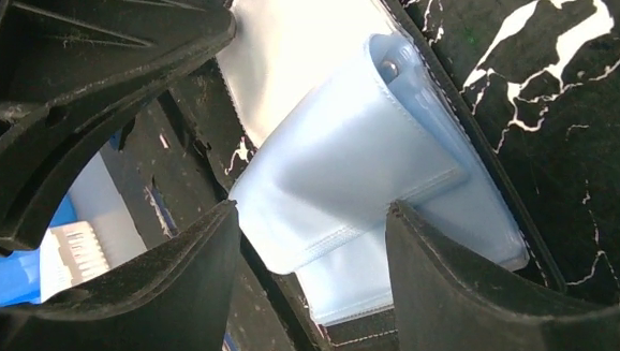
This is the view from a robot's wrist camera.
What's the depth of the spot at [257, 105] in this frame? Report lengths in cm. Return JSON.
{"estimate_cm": 20}
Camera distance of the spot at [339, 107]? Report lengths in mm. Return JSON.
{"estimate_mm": 143}
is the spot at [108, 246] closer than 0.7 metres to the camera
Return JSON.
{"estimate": true}
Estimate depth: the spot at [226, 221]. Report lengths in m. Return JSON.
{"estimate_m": 0.13}
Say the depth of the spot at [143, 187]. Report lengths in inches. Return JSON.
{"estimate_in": 14}
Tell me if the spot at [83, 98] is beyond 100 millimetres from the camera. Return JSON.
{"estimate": true}
